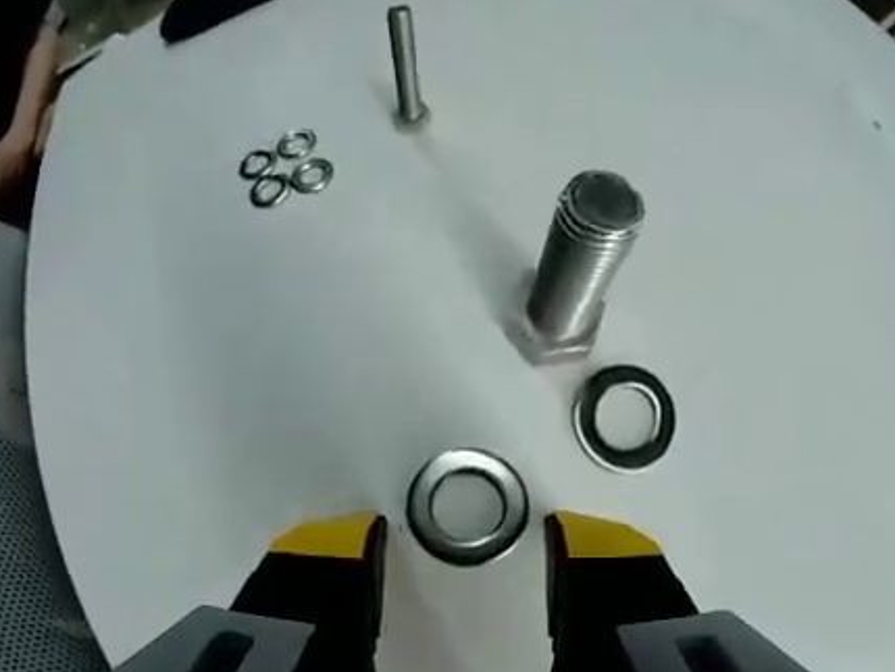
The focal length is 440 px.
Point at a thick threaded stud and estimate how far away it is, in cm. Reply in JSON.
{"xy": [579, 267], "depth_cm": 9.9}
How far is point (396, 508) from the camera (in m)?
0.125
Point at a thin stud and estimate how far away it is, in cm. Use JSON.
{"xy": [406, 63], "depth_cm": 15.6}
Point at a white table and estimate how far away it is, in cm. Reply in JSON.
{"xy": [791, 200], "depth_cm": 17.1}
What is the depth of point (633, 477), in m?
0.126
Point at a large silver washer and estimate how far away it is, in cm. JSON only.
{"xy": [471, 508], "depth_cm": 12.4}
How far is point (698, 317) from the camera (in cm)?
14.7
